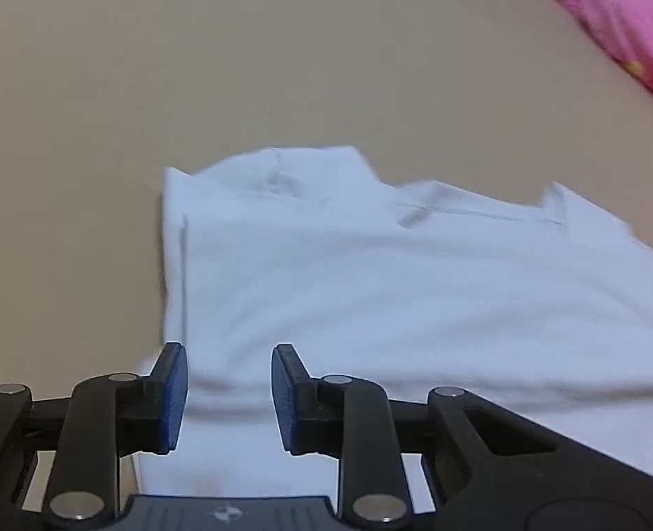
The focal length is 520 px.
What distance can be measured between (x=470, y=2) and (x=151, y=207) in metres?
0.80

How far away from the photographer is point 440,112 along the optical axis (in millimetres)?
524

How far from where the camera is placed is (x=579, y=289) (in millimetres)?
375

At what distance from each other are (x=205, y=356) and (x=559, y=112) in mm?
587

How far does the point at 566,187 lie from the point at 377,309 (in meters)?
0.32

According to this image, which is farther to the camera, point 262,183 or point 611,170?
point 611,170

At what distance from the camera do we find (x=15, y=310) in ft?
0.84

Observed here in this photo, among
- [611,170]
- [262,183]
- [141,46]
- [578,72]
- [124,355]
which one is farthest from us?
[578,72]

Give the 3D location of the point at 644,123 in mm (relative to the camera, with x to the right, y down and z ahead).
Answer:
(561, -223, 747)

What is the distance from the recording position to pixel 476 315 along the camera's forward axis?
12.81 inches

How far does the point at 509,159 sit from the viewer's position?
0.50 m

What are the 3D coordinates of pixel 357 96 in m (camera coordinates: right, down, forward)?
(0.034, -0.166, 0.498)

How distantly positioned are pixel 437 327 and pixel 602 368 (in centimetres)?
14.0

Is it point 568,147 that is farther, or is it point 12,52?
point 568,147

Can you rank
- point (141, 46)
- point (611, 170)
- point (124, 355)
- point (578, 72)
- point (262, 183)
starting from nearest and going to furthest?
point (124, 355) < point (262, 183) < point (141, 46) < point (611, 170) < point (578, 72)

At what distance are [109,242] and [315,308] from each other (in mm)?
135

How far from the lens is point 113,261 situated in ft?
0.98

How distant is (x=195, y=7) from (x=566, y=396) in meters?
0.56

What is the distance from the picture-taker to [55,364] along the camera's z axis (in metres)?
0.25

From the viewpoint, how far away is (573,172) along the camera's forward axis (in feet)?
1.75

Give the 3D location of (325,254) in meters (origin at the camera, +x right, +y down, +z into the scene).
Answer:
(0.000, -0.007, 0.329)

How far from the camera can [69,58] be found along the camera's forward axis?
16.68 inches

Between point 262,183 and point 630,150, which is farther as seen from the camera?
point 630,150
